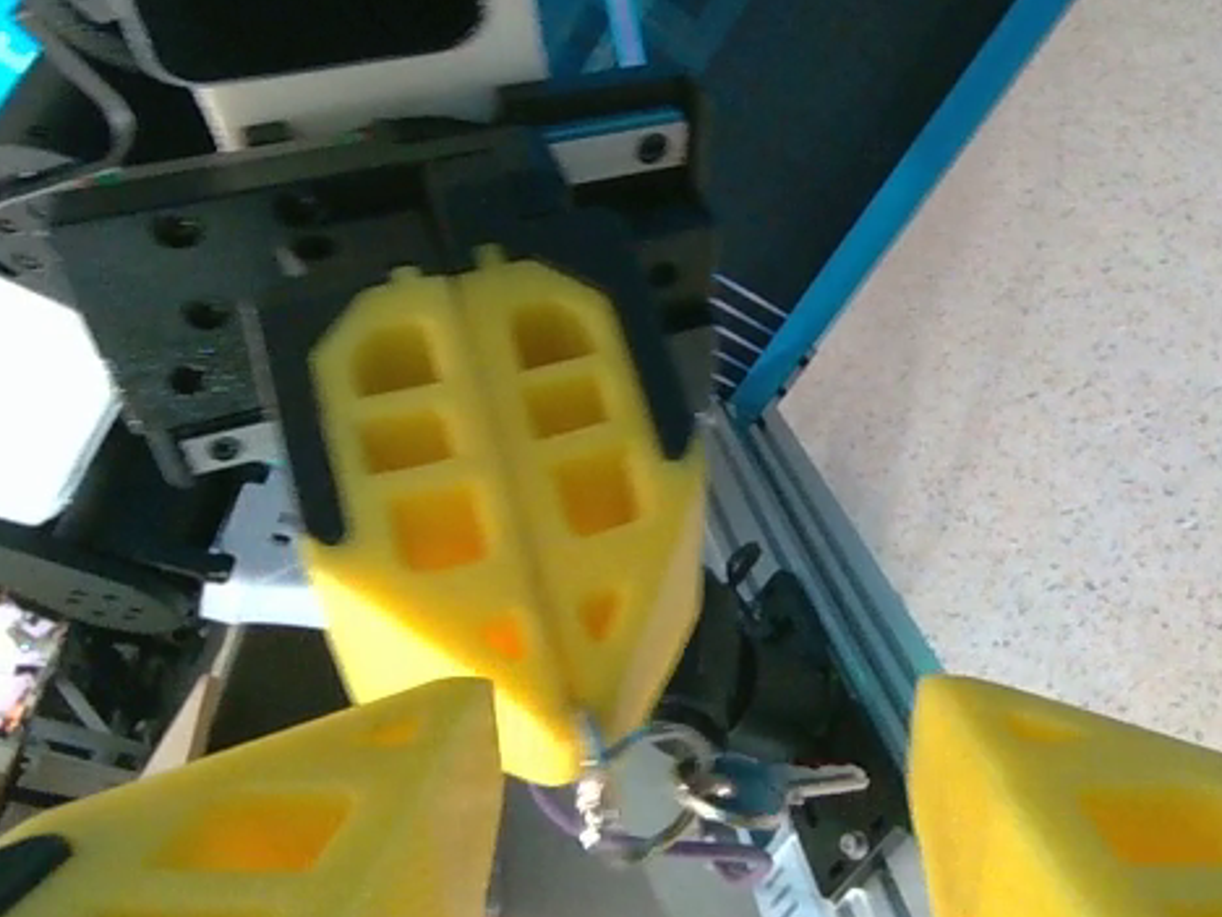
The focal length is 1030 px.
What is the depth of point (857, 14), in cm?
75.0
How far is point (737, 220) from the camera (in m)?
0.801
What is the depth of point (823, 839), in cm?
53.3
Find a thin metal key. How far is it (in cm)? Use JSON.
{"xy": [745, 792], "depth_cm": 53.4}
